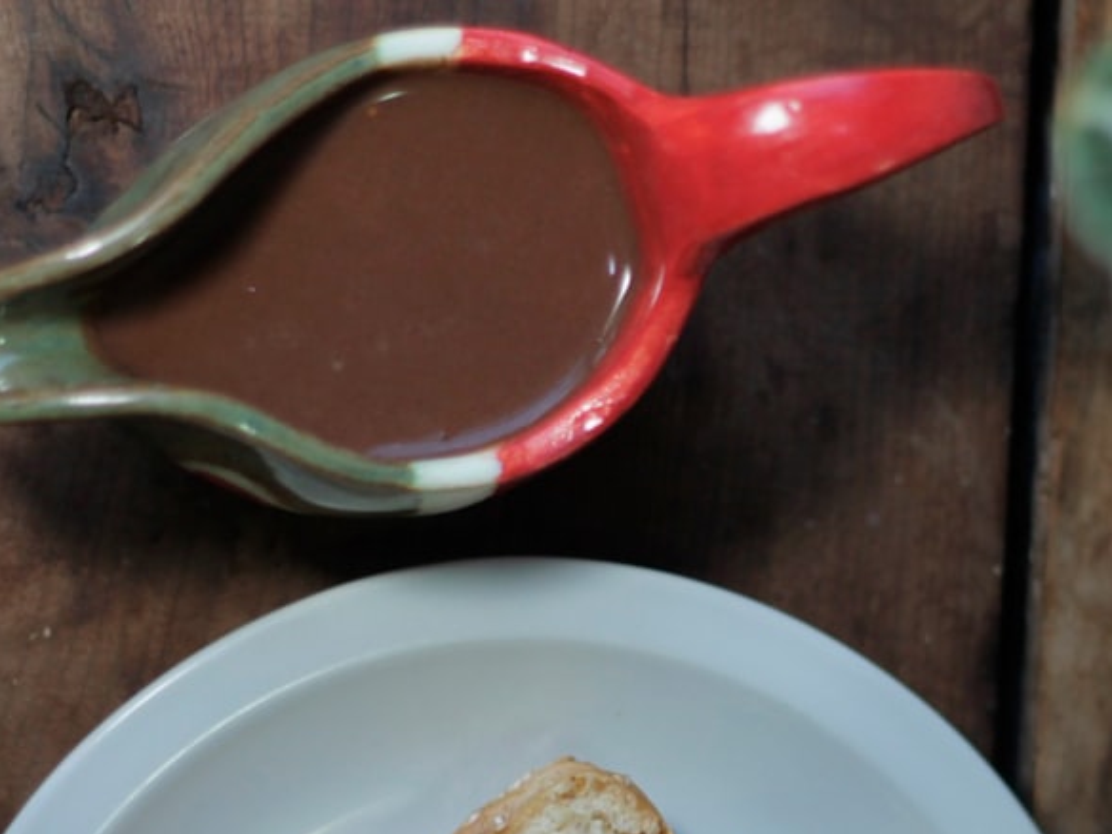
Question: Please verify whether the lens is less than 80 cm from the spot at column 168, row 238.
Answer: yes

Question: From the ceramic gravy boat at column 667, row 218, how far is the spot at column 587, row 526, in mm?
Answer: roughly 68 mm

